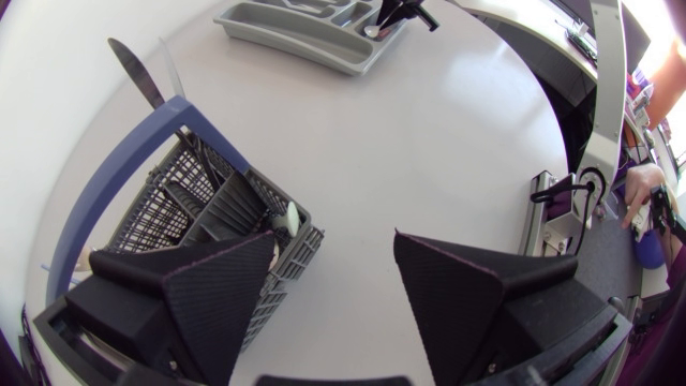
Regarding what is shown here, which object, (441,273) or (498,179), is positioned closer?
(441,273)

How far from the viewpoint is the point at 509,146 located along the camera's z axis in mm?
338

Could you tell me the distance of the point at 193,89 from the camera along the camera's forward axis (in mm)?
383

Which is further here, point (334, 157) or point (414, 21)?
point (414, 21)

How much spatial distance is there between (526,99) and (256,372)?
0.682m

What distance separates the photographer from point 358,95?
14.55 inches

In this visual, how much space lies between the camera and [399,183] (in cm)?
31.0

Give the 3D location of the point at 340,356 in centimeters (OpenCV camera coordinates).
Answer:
(0.9, 20.8, 22.2)

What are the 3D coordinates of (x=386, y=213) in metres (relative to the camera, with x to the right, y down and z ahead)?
(0.066, 0.048, 0.293)

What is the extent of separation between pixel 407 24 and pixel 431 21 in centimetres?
13.5

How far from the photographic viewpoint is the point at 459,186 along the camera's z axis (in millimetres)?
309

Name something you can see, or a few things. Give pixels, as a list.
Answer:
- blue handle [118,183]
- knife [134,70]

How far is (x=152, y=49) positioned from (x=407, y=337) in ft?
2.643

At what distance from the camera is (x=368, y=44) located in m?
0.380

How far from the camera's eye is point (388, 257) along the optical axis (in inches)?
10.66

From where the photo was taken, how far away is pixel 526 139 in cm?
34.6

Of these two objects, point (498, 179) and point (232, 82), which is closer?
point (498, 179)

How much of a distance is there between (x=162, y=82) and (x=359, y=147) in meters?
0.437
